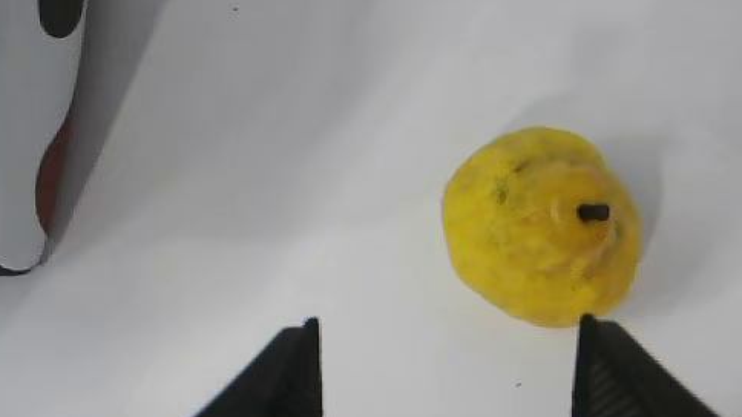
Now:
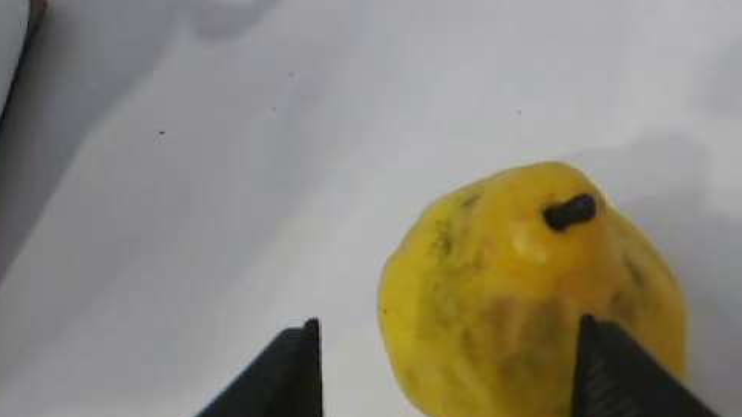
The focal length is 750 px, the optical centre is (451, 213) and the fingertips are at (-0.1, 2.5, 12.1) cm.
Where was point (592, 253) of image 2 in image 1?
[600, 236]
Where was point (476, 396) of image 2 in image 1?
[509, 286]
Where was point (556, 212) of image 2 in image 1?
[585, 210]
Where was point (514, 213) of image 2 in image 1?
[559, 208]
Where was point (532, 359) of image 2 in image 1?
[551, 275]
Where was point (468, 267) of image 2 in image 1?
[518, 219]
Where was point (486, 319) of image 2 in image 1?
[527, 252]
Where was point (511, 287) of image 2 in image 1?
[547, 243]
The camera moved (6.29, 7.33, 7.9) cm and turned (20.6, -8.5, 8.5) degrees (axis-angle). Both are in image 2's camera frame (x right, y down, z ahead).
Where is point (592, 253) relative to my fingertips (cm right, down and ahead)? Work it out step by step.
Same point in image 1: (600, 236)
Lens distortion: small
Corrected for the turn = (600, 236) rotated by (-20.6, 8.5, -8.5) degrees = (761, 493)
Parallax in y = 493 - 253 = 240 px
Pixels from centre = 493 - 213 = 280 px
Depth = (focal length * move down - pixels from centre * move ahead) / parallax = (750 * 7.33 - 280 * 7.9) / 240 = (5497.5 - 2212) / 240 = 3285.5 / 240 = 13.7 cm
Right of the camera = (x - centre x) * depth / focal length = (592 - 451) * 13.7 / 750 = 2.6 cm
Down from the camera = (y - centre y) * depth / focal length = (253 - 213) * 13.7 / 750 = 0.7 cm
From the fingertips = (right, down, depth) - fingertips = (2.6, 0.7, 13.7) - (-0.1, 2.5, 12.1) = (2.7, -1.8, 1.6) cm
Would closing now pinch that exact spot? no
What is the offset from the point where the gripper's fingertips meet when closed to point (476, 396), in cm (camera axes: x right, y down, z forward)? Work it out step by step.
Same point in image 1: (509, 286)
Lens distortion: small
Corrected for the turn = (509, 286) rotated by (-20.6, 8.5, -8.5) degrees = (670, 566)
Parallax in x = 670 - 476 = 194 px
Pixels from centre = 670 - 451 = 219 px
Depth = (focal length * move right - pixels from centre * move ahead) / parallax = (750 * 6.29 - 219 * 7.9) / 194 = (4717.5 - 1730.1) / 194 = 2987.4 / 194 = 15.4 cm
Right of the camera = (x - centre x) * depth / focal length = (476 - 451) * 15.4 / 750 = 0.5 cm
Down from the camera = (y - centre y) * depth / focal length = (396 - 213) * 15.4 / 750 = 3.8 cm
From the fingertips = (right, down, depth) - fingertips = (0.5, 3.8, 15.4) - (-0.1, 2.5, 12.1) = (0.6, 1.3, 3.3) cm
Would closing now pinch that exact spot? no
